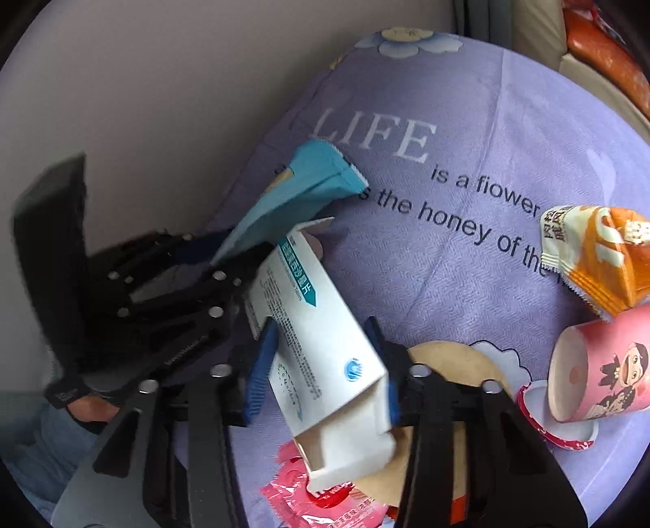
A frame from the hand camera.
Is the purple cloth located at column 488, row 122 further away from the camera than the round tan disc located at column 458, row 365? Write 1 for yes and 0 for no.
1
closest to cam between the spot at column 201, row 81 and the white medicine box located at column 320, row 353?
the white medicine box located at column 320, row 353
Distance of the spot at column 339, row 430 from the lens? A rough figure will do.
about 9 centimetres
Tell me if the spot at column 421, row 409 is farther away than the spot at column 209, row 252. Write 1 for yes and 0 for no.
0
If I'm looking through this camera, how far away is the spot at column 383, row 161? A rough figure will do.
about 17 centimetres
